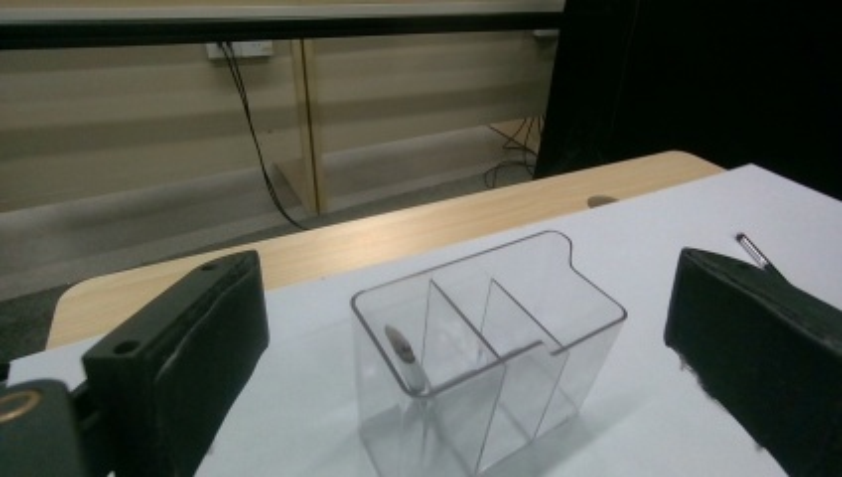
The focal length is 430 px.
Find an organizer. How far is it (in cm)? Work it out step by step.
Location: (509, 303)
Opposite edges: (358, 402), (624, 315)
Size in the image = √((624 − 358)² + (402 − 315)²) = 280 px
Actual size ≈ 14.1 cm
Distance = focal length × actual size ÷ size in the image = 430 × 14.1 ÷ 280 = 21.7 cm
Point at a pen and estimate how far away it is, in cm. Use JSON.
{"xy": [753, 251], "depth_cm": 41.6}
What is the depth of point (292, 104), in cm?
133.5
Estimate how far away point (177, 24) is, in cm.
78.0
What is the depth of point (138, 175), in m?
1.211
